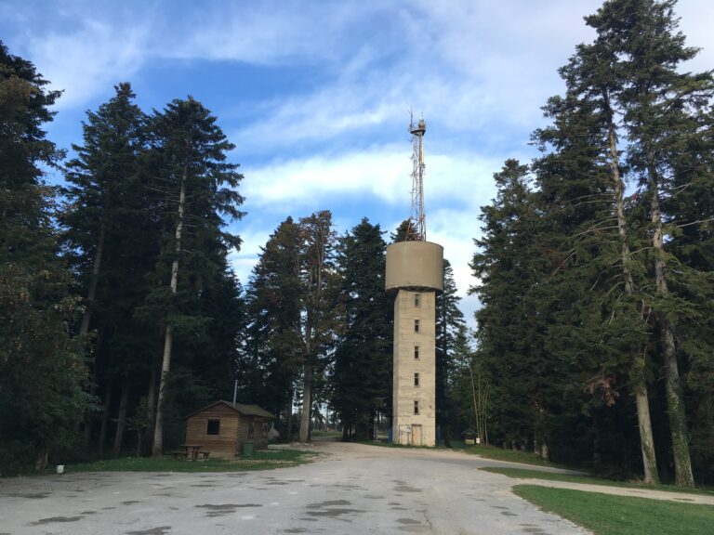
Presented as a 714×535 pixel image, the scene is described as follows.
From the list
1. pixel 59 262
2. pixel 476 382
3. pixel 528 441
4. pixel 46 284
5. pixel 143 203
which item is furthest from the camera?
pixel 476 382

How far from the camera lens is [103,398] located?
42.2m

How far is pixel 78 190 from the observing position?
113ft

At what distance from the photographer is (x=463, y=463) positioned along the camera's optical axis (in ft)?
98.0

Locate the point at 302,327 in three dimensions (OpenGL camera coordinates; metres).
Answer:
(-5.02, -5.54, -47.97)

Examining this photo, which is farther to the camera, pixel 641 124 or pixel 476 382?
pixel 476 382

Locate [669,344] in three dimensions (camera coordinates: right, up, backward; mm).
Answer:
(14716, -3608, -24422)

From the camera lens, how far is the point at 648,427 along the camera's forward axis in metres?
24.3

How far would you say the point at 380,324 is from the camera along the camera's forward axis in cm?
5175

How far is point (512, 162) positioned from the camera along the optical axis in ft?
173

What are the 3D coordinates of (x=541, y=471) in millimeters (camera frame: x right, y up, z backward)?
(10147, -11221, -28547)

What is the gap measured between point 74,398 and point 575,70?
29.9m

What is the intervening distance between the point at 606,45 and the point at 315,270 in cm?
3160

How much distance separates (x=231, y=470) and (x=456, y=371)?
169 feet

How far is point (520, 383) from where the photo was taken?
3959 centimetres

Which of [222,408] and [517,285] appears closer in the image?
[222,408]

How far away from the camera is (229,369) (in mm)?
50031

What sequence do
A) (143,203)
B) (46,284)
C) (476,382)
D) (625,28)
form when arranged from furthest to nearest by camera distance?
1. (476,382)
2. (143,203)
3. (625,28)
4. (46,284)

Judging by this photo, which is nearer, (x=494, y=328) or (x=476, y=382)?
(x=494, y=328)

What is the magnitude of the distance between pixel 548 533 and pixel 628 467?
20.9 m

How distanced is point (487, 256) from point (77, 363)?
40.0 meters

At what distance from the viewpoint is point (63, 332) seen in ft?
51.7

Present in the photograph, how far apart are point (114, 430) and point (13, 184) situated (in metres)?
28.2
